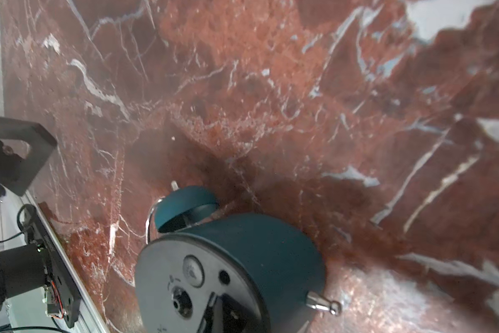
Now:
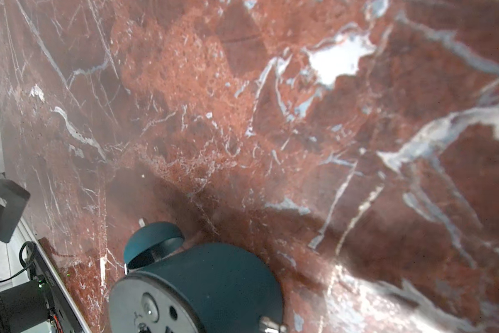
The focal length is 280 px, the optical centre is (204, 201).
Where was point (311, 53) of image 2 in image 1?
[410, 3]
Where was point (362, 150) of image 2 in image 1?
[458, 117]
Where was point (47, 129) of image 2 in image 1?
[59, 84]
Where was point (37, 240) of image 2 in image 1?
[37, 204]
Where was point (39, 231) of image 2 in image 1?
[39, 195]
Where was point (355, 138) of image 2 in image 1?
[451, 103]
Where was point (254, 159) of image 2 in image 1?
[315, 123]
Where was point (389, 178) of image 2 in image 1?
[487, 149]
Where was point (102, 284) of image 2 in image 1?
[110, 252]
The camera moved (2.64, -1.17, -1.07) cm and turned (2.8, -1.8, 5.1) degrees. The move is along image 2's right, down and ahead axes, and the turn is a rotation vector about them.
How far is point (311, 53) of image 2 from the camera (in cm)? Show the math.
Match in image 1: (410, 3)
Lens distortion: small, but non-square pixels can throw off triangulation
Estimated depth ≈ 10.7 cm
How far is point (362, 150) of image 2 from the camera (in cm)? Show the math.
Match in image 1: (458, 117)
Lens distortion: small
With the camera's turn undone = (458, 117) rotated by (-2.8, 1.8, -5.1) degrees = (462, 107)
Shift in x = 462 - 362 = 100 px
Pixels from centre = 462 - 204 = 258 px
Depth = (focal length * move right - pixels from centre * move ahead) / shift = (280 * 2.64 - 258 * (-1.07)) / 100 = (739.2 - (-276.06)) / 100 = 1015.26 / 100 = 10.2 cm
